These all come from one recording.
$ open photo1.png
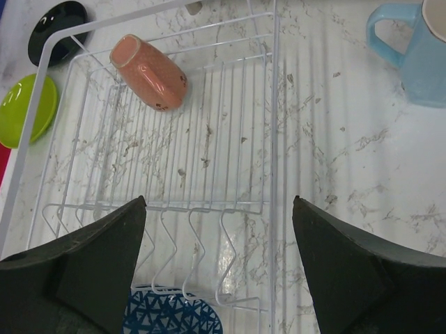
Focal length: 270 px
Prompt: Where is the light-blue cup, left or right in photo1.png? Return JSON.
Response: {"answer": "right"}

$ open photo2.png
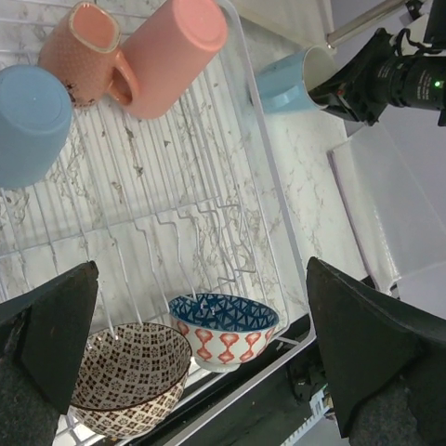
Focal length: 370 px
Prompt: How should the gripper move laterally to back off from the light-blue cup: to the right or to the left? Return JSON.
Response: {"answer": "right"}

